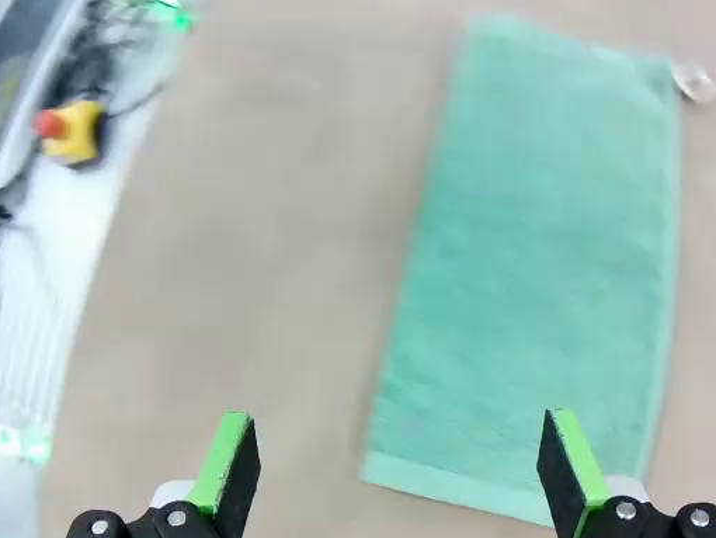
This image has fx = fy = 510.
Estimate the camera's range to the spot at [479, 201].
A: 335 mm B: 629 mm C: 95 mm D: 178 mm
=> A
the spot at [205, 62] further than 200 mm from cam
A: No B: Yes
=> B
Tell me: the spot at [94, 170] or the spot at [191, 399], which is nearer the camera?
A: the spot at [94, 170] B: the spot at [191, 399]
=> B
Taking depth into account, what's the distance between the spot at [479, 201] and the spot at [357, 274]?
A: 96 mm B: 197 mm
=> A
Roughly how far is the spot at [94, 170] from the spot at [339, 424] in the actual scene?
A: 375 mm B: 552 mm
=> B
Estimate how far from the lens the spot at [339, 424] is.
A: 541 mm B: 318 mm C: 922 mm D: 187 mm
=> B
